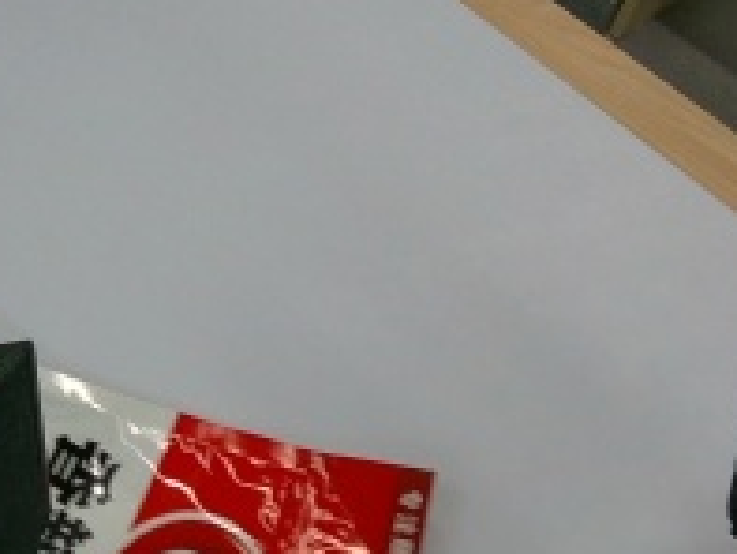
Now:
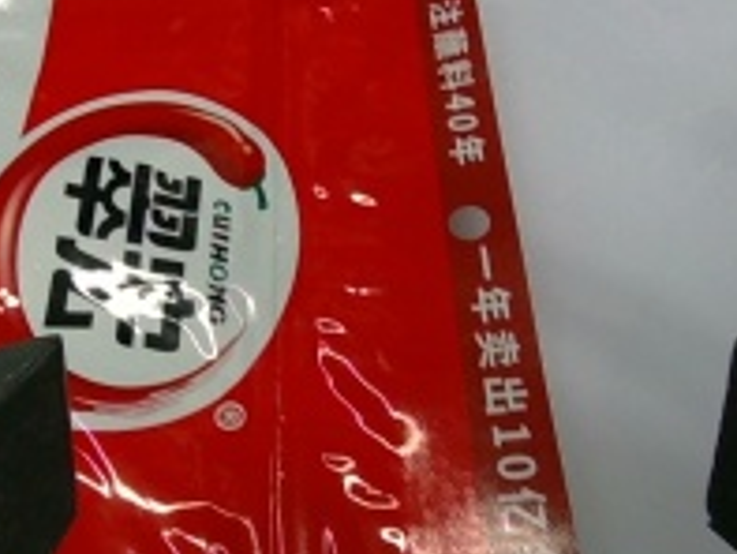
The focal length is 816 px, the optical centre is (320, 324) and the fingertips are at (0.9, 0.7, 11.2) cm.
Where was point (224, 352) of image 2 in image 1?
out of view
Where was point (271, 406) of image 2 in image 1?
out of view
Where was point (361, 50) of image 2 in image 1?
[348, 530]
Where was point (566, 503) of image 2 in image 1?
out of view
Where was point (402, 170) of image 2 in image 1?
out of view
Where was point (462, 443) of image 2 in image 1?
out of view
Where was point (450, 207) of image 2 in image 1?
out of view
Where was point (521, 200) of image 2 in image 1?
out of view
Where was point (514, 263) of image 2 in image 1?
out of view
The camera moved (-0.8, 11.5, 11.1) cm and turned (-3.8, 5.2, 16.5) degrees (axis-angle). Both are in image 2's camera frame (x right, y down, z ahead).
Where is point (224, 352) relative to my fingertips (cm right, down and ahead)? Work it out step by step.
Same point in image 1: out of view, so can't triangulate
Estimated depth ≈ 14.8 cm
Right of the camera = (x − centre x) × depth / focal length = (224 − 320) × 14.8 / 816 = -1.7 cm
Down from the camera = (y − centre y) × depth / focal length = (352 − 324) × 14.8 / 816 = 0.5 cm
From the fingertips = (right, down, depth) − fingertips = (-1.7, 0.5, 14.8) − (0.9, 0.7, 11.2) = (-2.6, -0.2, 3.6) cm
Is that point where the fingertips would close? no
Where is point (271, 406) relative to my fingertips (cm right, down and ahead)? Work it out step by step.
Same point in image 1: out of view, so can't triangulate
Estimated depth ≈ 14.3 cm
Right of the camera = (x − centre x) × depth / focal length = (271 − 320) × 14.3 / 816 = -0.9 cm
Down from the camera = (y − centre y) × depth / focal length = (406 − 324) × 14.3 / 816 = 1.4 cm
From the fingertips = (right, down, depth) − fingertips = (-0.9, 1.4, 14.3) − (0.9, 0.7, 11.2) = (-1.8, 0.7, 3.1) cm
Is that point where the fingertips would close? no
